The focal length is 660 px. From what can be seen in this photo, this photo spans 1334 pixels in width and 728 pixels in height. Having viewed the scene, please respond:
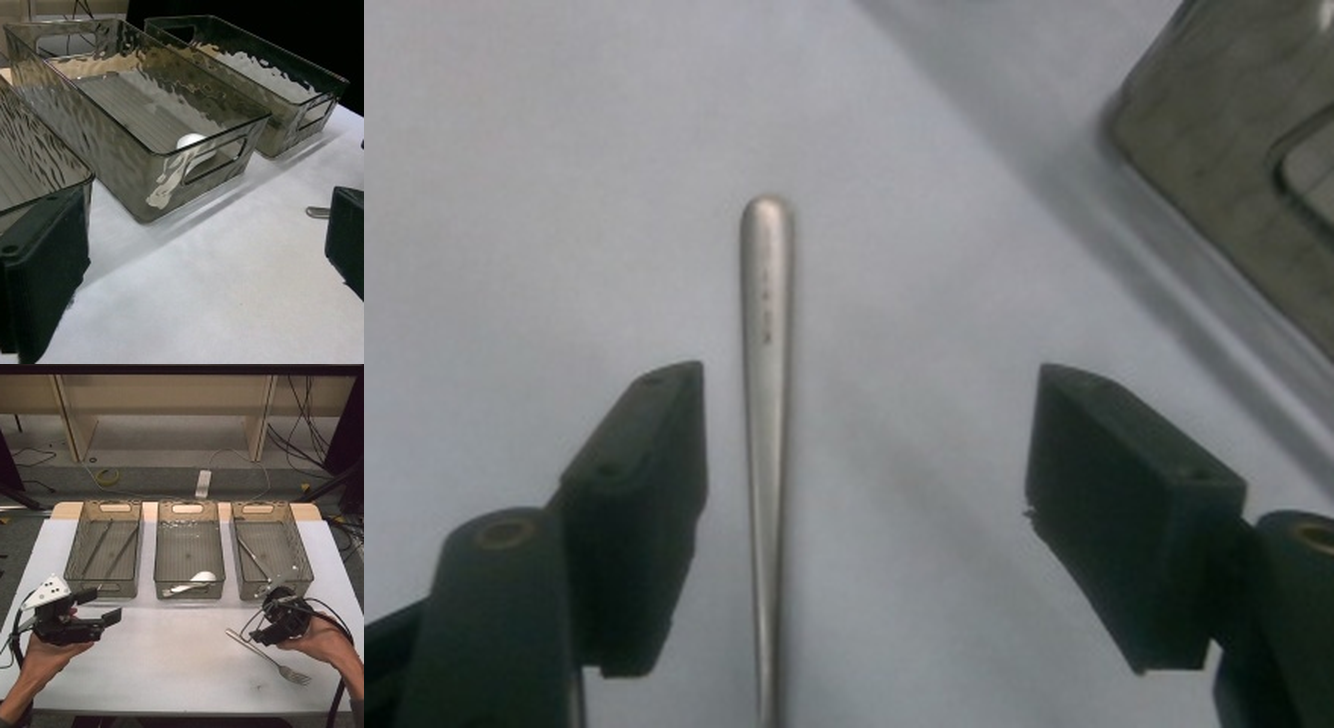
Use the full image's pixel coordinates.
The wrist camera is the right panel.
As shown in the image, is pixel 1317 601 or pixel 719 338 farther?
pixel 719 338

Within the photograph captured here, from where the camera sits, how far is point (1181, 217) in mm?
171

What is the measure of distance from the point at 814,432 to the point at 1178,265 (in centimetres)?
10.1

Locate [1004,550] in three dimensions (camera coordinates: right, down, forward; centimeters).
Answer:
(3.7, 4.5, 16.1)

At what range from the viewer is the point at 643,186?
16.9cm

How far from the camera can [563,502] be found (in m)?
0.067

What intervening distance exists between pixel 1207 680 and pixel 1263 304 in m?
0.091

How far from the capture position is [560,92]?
6.74 inches

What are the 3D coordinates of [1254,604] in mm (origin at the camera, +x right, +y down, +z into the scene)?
(38, 23, 64)

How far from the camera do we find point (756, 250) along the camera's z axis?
165mm

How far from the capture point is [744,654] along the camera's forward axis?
156mm

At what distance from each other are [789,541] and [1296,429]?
0.127 metres

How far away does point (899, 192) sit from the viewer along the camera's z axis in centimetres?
17.1

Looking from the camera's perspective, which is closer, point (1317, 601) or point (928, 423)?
point (1317, 601)

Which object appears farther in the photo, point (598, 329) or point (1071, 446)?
point (598, 329)

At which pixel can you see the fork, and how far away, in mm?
(766, 440), 157 mm

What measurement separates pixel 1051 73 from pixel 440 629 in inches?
7.10

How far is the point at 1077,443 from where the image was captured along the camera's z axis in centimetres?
9.0
